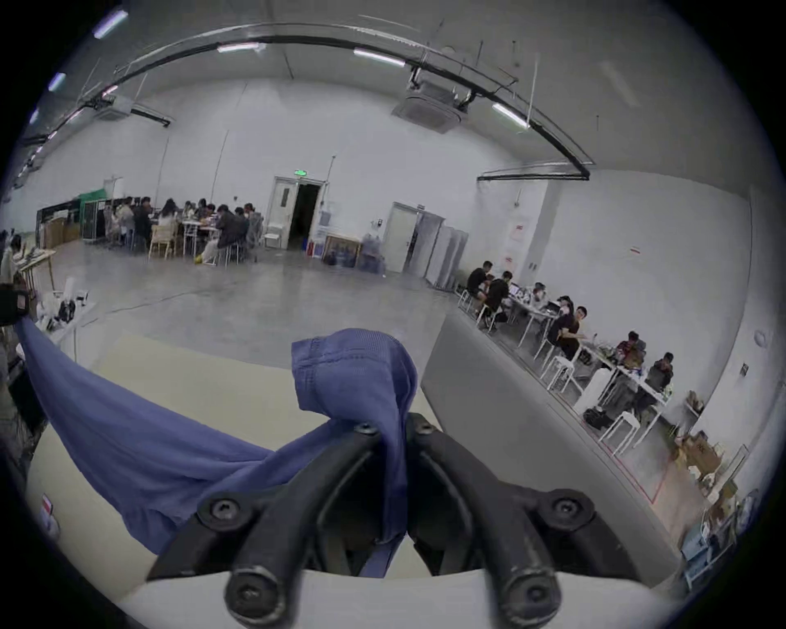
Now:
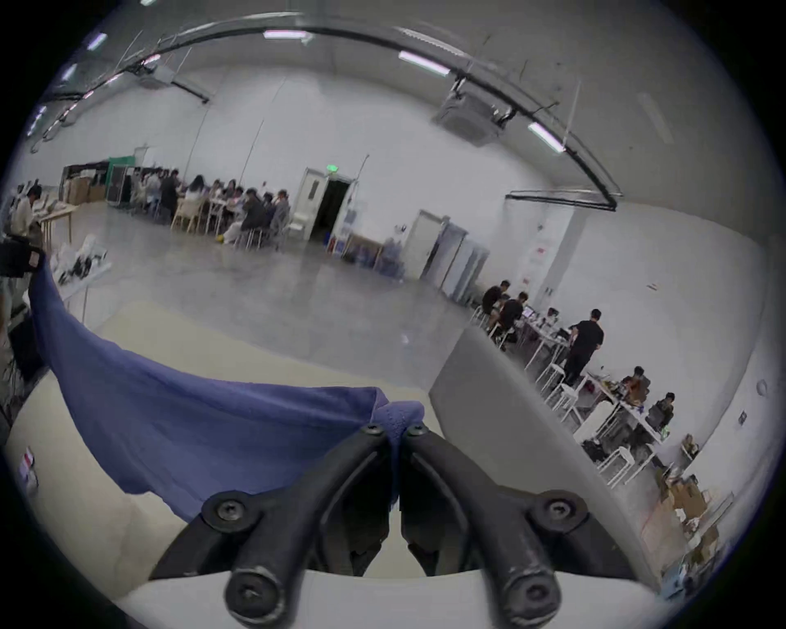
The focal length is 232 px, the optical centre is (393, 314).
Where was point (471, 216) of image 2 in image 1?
[446, 202]
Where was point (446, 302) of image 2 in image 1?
[431, 290]
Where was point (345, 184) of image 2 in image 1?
[316, 187]
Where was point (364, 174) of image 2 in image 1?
[334, 175]
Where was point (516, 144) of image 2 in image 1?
[481, 125]
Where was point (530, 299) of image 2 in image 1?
[514, 276]
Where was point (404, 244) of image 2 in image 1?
[382, 238]
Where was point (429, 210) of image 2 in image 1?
[403, 202]
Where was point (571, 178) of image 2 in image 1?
[541, 152]
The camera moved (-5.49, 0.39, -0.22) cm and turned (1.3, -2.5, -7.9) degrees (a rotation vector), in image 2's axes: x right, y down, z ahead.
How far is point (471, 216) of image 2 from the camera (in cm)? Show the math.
Match in image 1: (446, 202)
Lens distortion: too large to triangulate
Depth by eye ≈ 640.8 cm
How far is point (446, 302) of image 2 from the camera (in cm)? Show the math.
Match in image 1: (431, 290)
Lens distortion: small
Without the rotation = (431, 290) rotated by (-1.3, 2.5, 7.9) degrees = (444, 301)
Shift in x = 444 - 446 = -2 px, too small to triangulate
Depth by eye ≈ 616.8 cm
